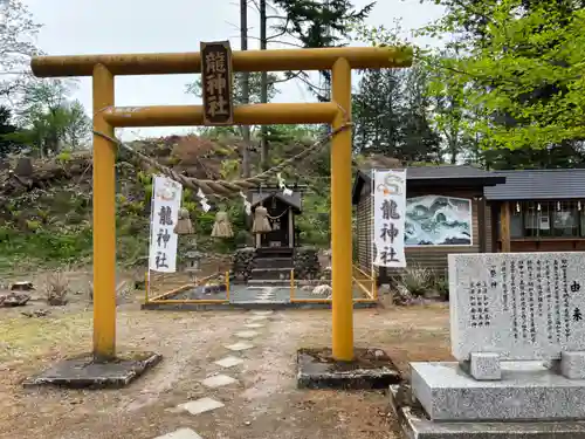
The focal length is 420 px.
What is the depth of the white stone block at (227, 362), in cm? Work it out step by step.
Edges: (214, 362), (243, 360)
True span: about 39.2 cm
Span in the image = sqrt((243 - 214)^2 + (362 - 360)^2) = 29 px
Depth = focal length * true span / span in the image = 420 * 39.2 / 29 = 567.7 cm
